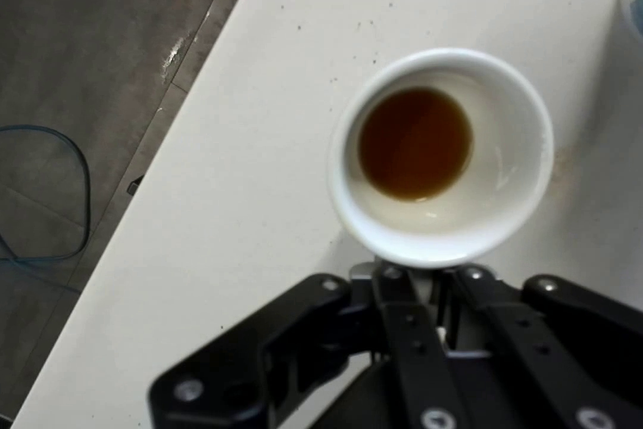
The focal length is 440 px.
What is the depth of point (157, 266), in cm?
23.8
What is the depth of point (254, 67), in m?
0.203
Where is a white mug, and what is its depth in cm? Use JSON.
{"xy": [431, 233], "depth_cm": 14.8}
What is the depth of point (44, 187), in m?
1.105
